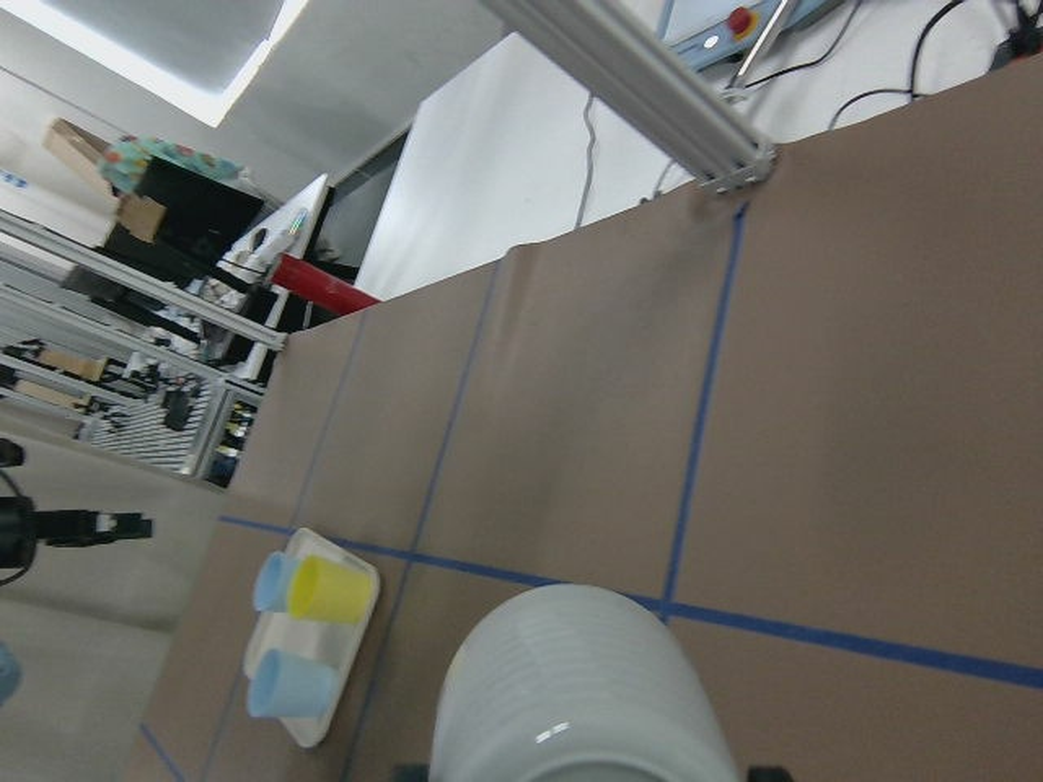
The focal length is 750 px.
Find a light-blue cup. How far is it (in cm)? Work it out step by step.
Position in the image: (290, 685)
Edge pixels: (253, 679), (330, 702)
Size in pixels = sqrt((330 - 253)^2 + (702 - 679)^2) = 80 px
Actual size ≈ 9.5 cm
Distance = focal length * actual size / size in pixels = 750 * 9.5 / 80 = 89.1 cm
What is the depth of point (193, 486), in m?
1.995
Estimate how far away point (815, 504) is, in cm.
51.1
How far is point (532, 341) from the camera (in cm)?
86.4
